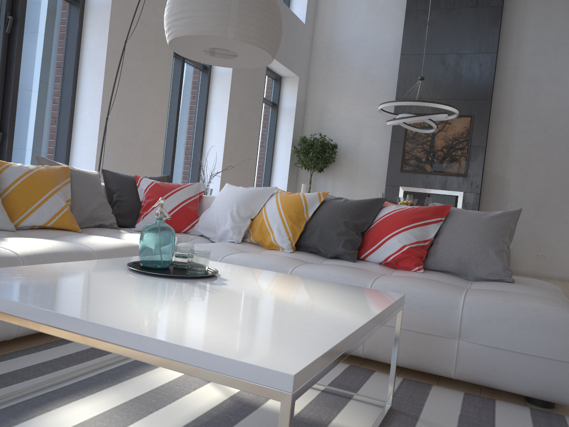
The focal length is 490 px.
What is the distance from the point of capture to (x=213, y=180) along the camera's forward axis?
6.88 meters

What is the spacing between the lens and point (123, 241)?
2702mm

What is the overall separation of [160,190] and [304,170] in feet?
19.4

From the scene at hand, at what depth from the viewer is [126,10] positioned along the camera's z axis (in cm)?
488

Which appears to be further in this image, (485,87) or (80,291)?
(485,87)

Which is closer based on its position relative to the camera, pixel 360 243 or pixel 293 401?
pixel 293 401

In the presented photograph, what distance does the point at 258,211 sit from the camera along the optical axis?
333 centimetres

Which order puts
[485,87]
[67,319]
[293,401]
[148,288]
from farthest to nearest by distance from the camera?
[485,87] → [148,288] → [67,319] → [293,401]

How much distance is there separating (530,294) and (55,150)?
4370mm

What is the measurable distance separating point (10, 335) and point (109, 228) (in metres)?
1.36

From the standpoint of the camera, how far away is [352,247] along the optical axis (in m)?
2.93

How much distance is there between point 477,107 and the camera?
7787mm

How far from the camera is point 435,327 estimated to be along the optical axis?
2161 millimetres

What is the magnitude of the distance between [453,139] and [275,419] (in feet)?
23.2

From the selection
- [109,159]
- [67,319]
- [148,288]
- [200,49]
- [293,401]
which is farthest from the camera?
[109,159]

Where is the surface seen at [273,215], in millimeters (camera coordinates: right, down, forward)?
(-74, 13, 3192)

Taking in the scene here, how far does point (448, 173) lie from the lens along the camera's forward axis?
26.0ft

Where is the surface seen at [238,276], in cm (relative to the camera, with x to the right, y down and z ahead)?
(-17, 24, 185)

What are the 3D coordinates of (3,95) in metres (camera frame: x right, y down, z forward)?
(-2.44, -1.02, 4.27)

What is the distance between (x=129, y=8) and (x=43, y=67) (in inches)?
40.2

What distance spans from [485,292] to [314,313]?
1248mm

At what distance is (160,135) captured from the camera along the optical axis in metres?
5.57

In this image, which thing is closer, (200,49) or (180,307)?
(180,307)
